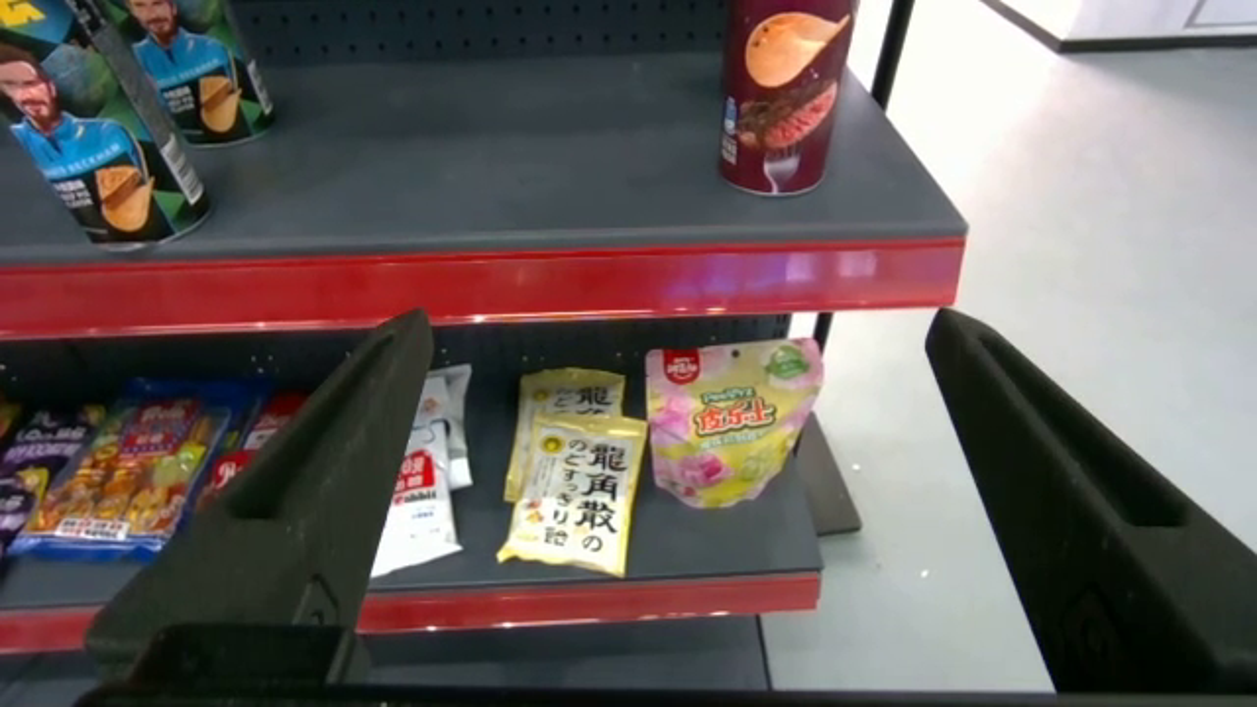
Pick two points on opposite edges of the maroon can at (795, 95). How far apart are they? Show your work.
True span ≈ 6.2 cm
Edges: (724, 87), (835, 100)
Span in the image = √((835 − 724)² + (100 − 87)²) = 112 px
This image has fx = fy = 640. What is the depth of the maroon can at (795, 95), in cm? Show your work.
Depth = focal length × true span ÷ span in the image = 640 × 6.2 ÷ 112 = 35.4 cm
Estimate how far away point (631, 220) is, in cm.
36.5
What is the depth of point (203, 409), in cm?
77.4
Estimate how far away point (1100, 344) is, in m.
1.751
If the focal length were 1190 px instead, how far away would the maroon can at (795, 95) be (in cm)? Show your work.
Depth = focal length × true span ÷ span in the image = 1190 × 6.2 ÷ 112 = 65.9 cm
